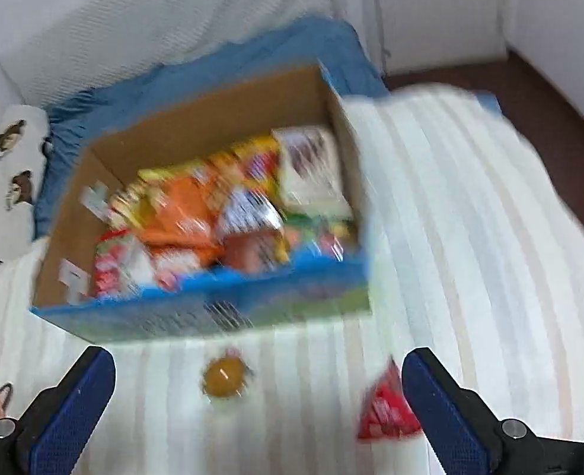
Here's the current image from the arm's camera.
Q: Give me the range from the camera to pixel (69, 165).
A: 45.2 in
Q: Quick one: depth of pixel (211, 157)?
A: 17.7 in
Q: pixel (375, 147) vs pixel (294, 291), which is further away
A: Pixel (375, 147)
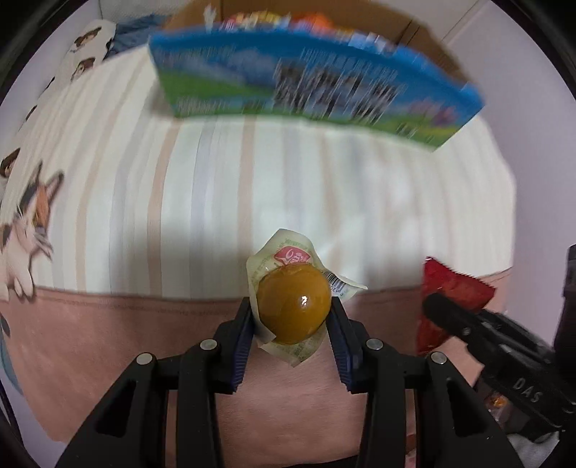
Q: Give me the range from the camera to pixel (277, 423).
A: 6.4 in
Q: Quick one: depth of pixel (439, 303)?
A: 4.2 in
Q: pixel (207, 261) vs pixel (466, 284), which is further away
A: Pixel (207, 261)
